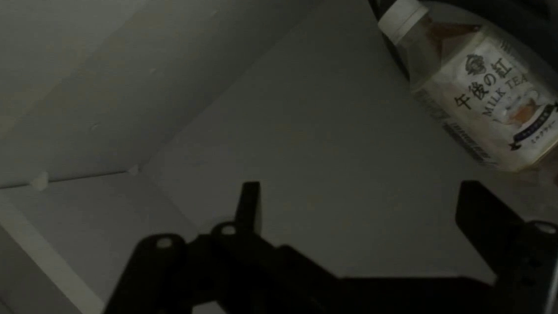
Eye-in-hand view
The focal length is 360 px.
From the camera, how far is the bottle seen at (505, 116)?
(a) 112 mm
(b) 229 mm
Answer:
(b)
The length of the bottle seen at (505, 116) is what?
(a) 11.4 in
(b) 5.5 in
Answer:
(b)
